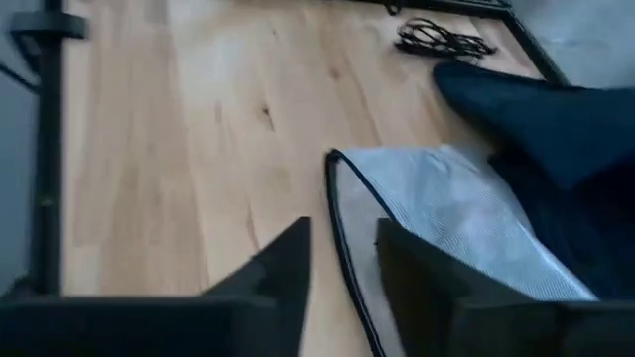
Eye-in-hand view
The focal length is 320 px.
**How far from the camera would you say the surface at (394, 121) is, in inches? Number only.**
16

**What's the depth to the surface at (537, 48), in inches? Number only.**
23

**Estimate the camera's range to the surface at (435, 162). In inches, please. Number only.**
14

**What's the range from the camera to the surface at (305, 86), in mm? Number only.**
380

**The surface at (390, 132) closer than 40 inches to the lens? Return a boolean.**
True

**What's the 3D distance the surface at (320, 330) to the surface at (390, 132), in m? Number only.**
0.24

